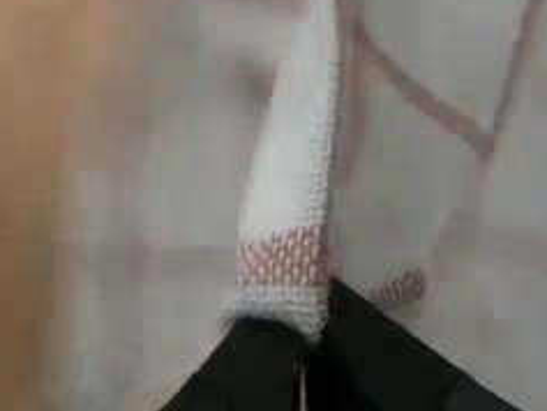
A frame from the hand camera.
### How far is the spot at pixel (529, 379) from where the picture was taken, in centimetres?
28.7

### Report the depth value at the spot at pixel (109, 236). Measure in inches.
11.4

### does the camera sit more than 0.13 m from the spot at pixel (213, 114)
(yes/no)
yes

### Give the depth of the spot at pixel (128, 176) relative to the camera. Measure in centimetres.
29.5

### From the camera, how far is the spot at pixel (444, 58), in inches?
12.4

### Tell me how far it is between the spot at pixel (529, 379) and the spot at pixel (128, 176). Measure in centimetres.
17.3

